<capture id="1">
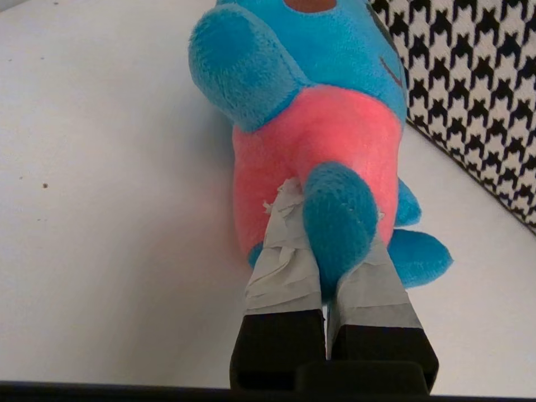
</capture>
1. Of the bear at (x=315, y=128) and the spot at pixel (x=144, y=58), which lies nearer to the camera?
the bear at (x=315, y=128)
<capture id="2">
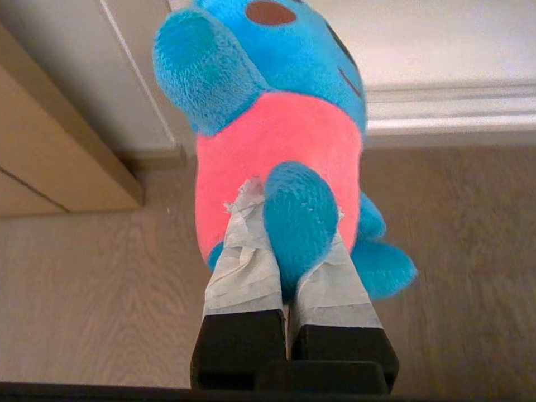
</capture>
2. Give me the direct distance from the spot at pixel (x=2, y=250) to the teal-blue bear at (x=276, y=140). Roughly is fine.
80 cm
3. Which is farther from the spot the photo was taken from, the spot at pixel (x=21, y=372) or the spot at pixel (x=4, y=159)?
the spot at pixel (x=21, y=372)
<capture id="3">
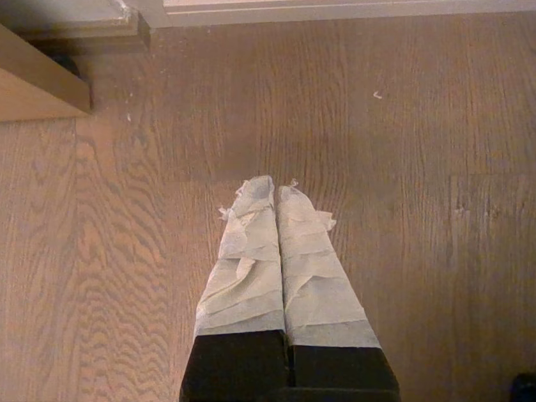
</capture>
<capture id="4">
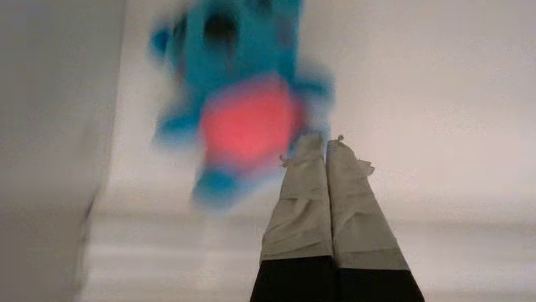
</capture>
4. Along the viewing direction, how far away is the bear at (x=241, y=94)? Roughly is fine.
27 cm
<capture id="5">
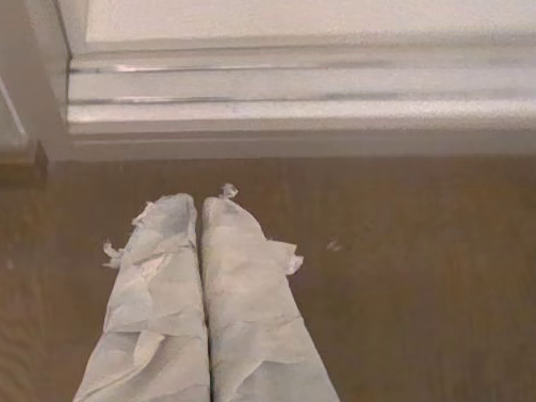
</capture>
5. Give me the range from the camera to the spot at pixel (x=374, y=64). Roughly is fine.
77 cm
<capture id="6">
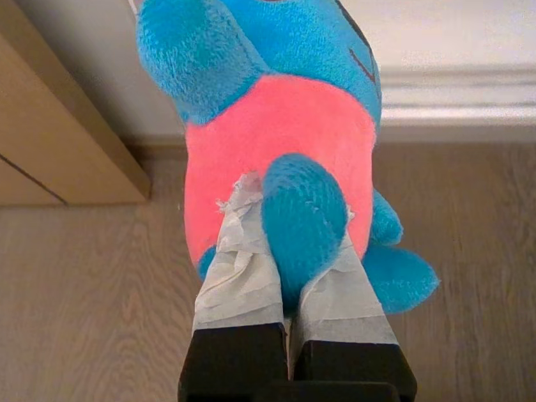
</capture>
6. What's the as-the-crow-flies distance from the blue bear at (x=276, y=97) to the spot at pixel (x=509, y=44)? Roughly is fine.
76 cm
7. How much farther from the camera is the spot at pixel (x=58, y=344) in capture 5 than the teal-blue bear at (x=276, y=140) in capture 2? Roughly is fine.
55 cm
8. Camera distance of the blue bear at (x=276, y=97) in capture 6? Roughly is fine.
13 cm
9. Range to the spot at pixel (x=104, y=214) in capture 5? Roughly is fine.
74 cm
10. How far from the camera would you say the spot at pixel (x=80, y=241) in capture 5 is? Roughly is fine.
72 cm
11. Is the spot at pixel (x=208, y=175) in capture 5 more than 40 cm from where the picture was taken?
yes
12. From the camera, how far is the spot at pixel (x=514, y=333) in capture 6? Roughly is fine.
64 cm
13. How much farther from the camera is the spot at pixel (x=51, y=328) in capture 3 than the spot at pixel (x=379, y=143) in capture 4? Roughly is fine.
23 cm
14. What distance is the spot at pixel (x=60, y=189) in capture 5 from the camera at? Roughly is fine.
75 cm
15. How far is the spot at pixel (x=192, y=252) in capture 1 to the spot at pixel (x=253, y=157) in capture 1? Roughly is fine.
5 cm
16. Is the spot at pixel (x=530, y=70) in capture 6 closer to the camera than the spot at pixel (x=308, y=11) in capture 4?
no
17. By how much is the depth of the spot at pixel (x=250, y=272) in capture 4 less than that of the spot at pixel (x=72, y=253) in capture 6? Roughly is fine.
38 cm
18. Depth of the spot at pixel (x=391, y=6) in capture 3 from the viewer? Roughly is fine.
57 cm
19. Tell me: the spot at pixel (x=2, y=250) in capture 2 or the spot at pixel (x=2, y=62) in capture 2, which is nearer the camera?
the spot at pixel (x=2, y=62) in capture 2
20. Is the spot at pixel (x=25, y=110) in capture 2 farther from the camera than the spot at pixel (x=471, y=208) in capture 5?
no
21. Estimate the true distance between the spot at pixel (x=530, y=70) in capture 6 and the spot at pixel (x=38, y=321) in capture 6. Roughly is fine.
92 cm
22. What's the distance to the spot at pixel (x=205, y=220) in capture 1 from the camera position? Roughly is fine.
17 cm
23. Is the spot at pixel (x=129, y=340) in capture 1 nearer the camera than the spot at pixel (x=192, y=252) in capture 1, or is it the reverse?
the spot at pixel (x=129, y=340) in capture 1
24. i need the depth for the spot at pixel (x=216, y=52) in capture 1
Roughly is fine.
13 cm
